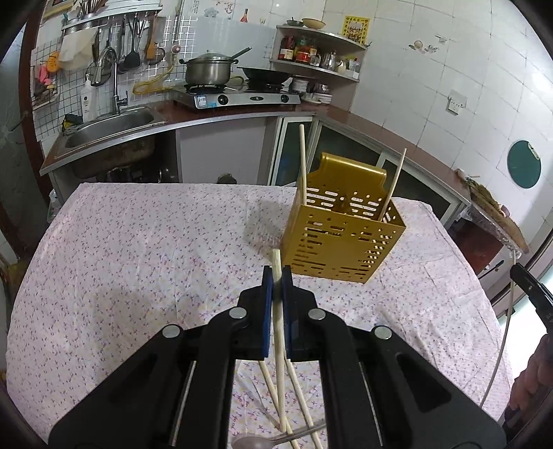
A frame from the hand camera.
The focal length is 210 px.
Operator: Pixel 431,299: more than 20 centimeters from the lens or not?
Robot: yes
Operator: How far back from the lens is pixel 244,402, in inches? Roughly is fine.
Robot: 7 inches
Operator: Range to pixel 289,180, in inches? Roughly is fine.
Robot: 63 inches
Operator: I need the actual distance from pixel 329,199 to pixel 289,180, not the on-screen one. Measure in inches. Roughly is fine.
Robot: 51 inches
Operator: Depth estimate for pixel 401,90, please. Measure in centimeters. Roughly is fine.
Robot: 121 centimeters
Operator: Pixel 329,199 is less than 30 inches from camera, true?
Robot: yes
